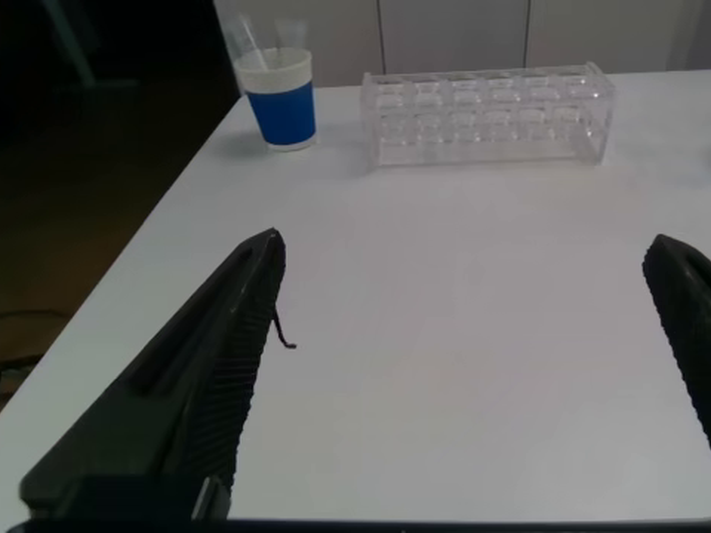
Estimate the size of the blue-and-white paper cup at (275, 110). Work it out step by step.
Physical size ~ 10.7 cm
Endpoints: (271, 48), (279, 150)
Size in pixels = sqrt((279 - 271)**2 + (150 - 48)**2) = 102 px
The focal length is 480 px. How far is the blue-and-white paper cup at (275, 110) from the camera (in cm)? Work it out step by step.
Distance from the camera = focal length * physical size / size in pixels = 480 * 10.7 / 102 = 50.4 cm
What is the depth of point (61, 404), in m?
0.30
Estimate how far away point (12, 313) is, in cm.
149.8
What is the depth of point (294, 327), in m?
0.33
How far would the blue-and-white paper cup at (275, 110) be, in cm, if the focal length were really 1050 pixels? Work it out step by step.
Distance from the camera = focal length * physical size / size in pixels = 1050 * 10.7 / 102 = 110.1 cm
